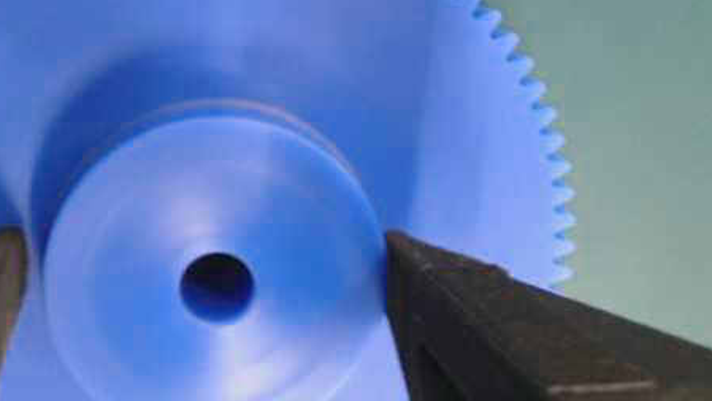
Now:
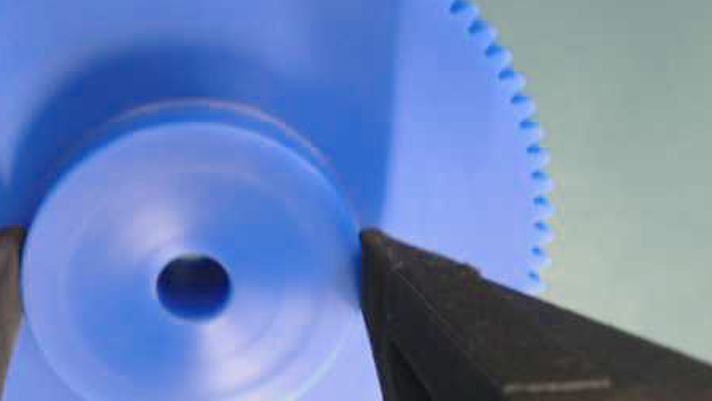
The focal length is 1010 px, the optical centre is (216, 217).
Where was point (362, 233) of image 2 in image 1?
moved
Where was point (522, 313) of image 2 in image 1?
on the gripper
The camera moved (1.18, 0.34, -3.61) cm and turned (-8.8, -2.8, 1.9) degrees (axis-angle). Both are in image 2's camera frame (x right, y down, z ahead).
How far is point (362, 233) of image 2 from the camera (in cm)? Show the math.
Same point in image 1: it moved, so can't triangulate
Estimated depth ≈ 16.1 cm
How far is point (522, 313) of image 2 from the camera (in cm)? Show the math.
Same point in image 1: it moves with the camera, so can't triangulate
Estimated depth ≈ 11.6 cm
